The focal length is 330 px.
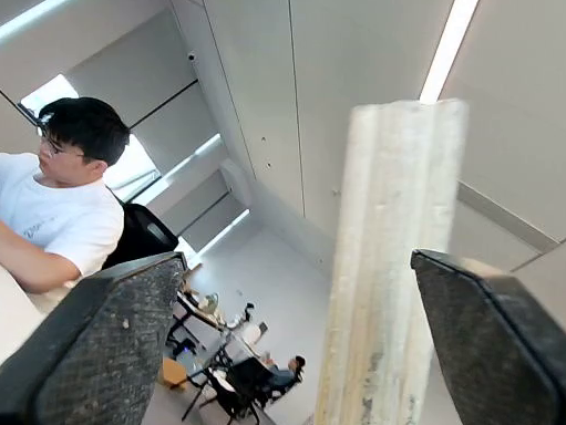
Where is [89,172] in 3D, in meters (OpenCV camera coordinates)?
(-0.554, -0.113, 0.987)

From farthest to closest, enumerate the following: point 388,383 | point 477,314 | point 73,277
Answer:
point 73,277
point 388,383
point 477,314

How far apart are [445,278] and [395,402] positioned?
0.061 metres

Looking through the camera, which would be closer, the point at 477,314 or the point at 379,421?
the point at 477,314

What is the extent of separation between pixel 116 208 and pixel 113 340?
1113mm

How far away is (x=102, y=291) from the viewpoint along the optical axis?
6.3 centimetres

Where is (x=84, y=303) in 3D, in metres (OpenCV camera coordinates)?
(-0.036, 0.017, 0.061)

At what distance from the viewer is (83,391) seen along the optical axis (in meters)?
0.054

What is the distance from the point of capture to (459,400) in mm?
69

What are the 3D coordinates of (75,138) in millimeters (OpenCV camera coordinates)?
(-551, -194, 927)

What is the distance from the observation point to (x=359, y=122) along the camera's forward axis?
0.407 ft

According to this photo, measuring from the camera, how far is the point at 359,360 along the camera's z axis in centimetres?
11.4

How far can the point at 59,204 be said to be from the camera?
3.214 ft

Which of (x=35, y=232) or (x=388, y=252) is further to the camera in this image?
(x=35, y=232)

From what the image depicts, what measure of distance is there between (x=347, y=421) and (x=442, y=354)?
0.056 meters

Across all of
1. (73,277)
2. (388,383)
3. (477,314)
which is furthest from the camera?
(73,277)

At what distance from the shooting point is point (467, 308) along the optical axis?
0.220 ft

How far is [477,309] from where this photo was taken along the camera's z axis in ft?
0.209

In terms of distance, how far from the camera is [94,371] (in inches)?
2.25

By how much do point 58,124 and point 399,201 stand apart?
1.036 m

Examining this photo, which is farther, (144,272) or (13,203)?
(13,203)
